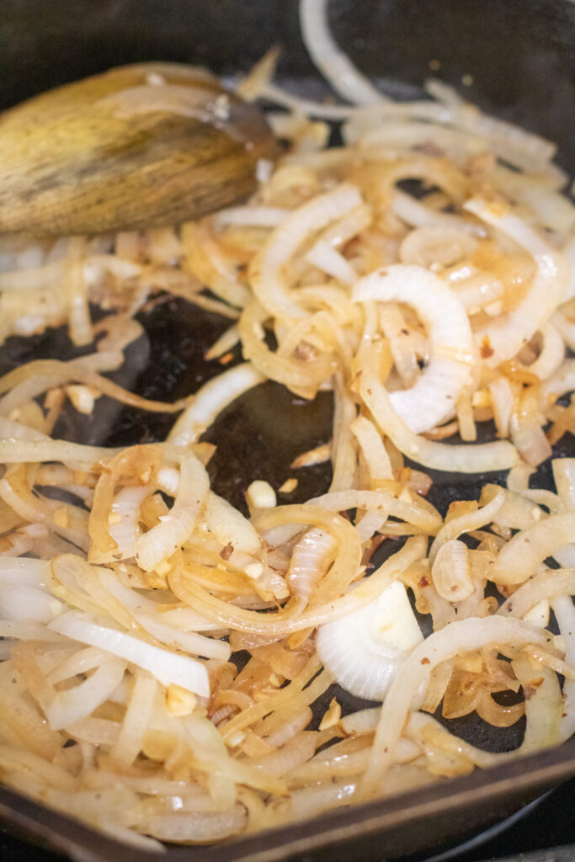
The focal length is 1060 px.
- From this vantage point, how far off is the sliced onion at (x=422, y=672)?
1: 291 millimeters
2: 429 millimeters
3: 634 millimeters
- 1
